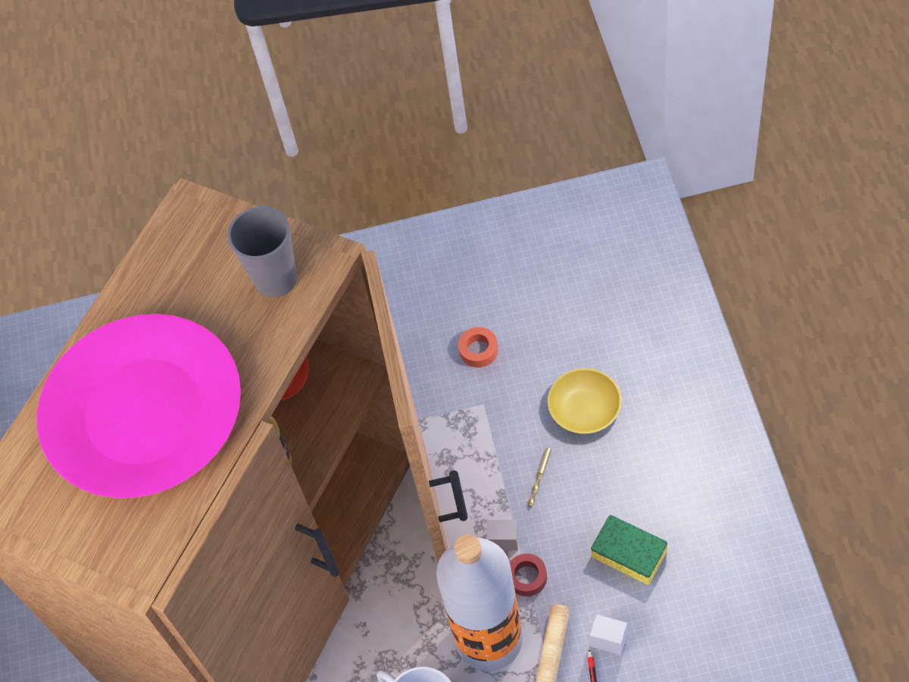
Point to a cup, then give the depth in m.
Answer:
(262, 239), 1.698 m

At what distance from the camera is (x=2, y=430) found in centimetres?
226.5

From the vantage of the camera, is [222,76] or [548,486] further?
[222,76]

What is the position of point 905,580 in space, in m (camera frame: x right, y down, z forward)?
(0.823, 0.438, 2.851)

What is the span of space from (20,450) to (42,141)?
205.8 centimetres

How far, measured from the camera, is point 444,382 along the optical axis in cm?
223.3

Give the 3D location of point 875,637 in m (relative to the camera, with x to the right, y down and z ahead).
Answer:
(0.755, 0.532, 2.804)

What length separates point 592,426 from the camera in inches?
85.38

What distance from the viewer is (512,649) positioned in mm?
1985

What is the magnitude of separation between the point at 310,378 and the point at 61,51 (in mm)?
2040

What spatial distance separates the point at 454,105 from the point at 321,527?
1.482 m

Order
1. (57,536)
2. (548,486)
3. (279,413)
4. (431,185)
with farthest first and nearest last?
(431,185) > (548,486) > (279,413) > (57,536)

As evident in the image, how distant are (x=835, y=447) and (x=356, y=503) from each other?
1.223m

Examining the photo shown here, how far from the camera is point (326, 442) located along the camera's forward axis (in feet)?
6.233

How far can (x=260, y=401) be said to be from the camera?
165.0 cm

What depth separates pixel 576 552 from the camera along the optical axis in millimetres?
2084

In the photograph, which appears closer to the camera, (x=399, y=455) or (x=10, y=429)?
(x=10, y=429)

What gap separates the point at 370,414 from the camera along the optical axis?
2107 millimetres
